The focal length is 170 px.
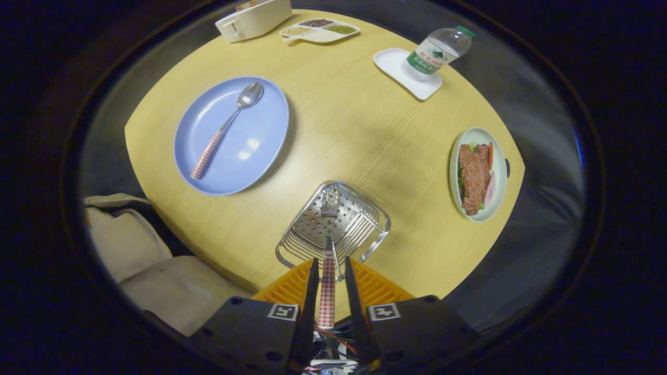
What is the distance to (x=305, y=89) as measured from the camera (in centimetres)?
21.7

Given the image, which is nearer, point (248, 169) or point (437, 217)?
point (248, 169)

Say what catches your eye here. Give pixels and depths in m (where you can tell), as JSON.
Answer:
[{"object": "blue plate", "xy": [260, 151], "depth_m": 0.218}, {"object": "wire cutlery holder", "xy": [333, 221]}, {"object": "checked-handle fork", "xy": [328, 271]}]

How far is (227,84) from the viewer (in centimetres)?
17.2

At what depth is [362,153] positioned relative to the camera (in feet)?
0.788

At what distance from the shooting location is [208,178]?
21.5 cm

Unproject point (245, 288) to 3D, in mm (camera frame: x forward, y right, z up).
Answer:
(261, -190, -223)

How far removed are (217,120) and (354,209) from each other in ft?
0.922

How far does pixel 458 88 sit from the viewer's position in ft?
0.754

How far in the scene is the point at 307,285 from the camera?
0.094 meters

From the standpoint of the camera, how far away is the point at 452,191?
245mm

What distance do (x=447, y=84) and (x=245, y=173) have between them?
1.430 ft

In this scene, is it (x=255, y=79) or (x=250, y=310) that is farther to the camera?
(x=255, y=79)

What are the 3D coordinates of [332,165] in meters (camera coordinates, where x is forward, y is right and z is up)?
(0.239, -0.007, 0.047)

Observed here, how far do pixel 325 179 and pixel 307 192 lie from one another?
3.4 cm

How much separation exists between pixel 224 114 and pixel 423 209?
380 millimetres

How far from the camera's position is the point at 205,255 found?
0.816ft

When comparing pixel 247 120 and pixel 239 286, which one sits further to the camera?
pixel 239 286
